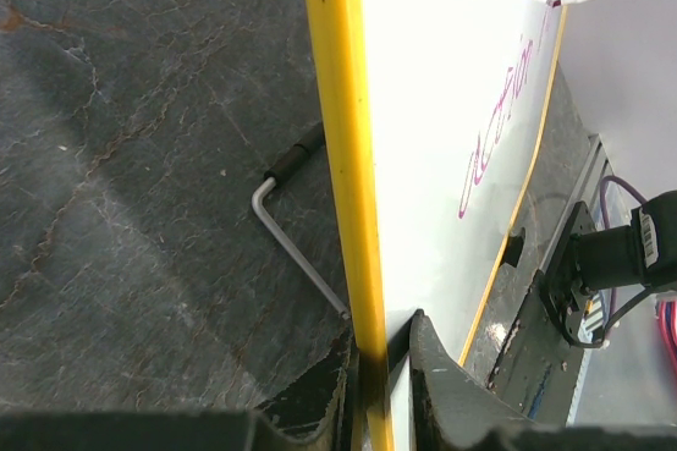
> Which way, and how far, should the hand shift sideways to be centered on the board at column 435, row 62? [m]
right: 0.012 m
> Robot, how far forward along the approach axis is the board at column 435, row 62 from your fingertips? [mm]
19 mm
